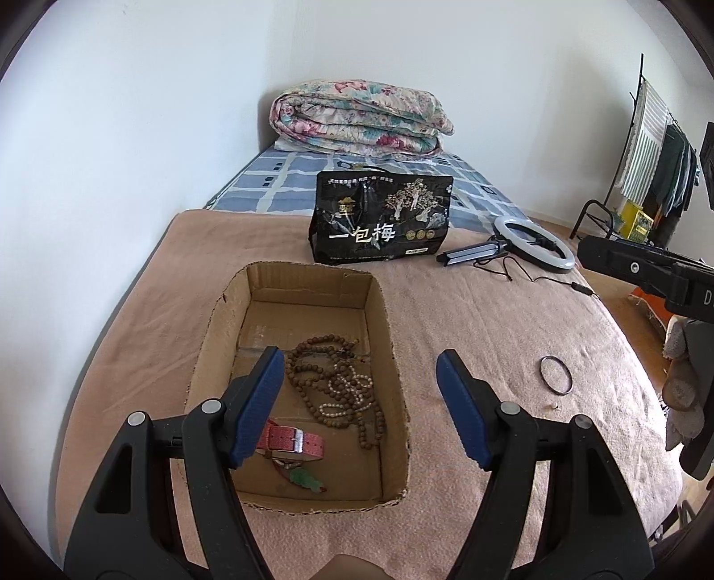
what is distance of pixel (128,366) to the camera
From where the picture was taken, pixel (128,366) is about 23.3 centimetres away.
depth of pixel (373,314)
Pixel (373,314) appears at a camera distance of 31.9 centimetres.
Could you estimate how far pixel (322,163) is from the camera?
In camera coordinates, pixel (322,163) has a depth of 90.2 centimetres.
What's the spatial distance between pixel (128,366) and pixel (362,176)?
The Euclidean distance from pixel (128,366) to pixel (362,176) measures 40.8 centimetres.
For my depth test, please say which of pixel (264,228) and pixel (362,176) is the farther object.
Depth comparison of pixel (264,228) and pixel (362,176): the farther is pixel (264,228).
Of pixel (342,238) and pixel (382,373), which has the smaller depth?
Between pixel (342,238) and pixel (382,373), the one that comes first in depth is pixel (382,373).
